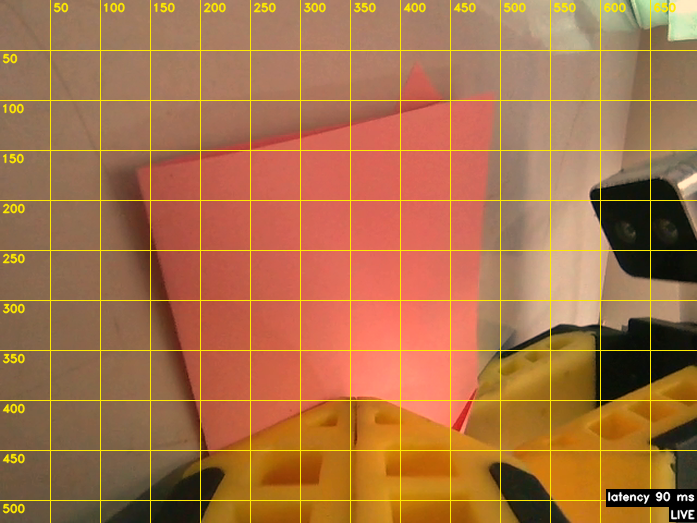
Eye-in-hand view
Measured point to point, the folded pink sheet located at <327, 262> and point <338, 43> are 4.1 cm apart.
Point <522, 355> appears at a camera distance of 18.1 cm.
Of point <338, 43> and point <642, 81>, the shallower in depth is point <338, 43>.
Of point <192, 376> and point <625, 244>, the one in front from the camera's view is point <192, 376>.
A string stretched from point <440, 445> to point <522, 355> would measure 12.6 cm.
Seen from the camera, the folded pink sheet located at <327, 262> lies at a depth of 8.4 cm.
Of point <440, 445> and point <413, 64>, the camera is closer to point <440, 445>.
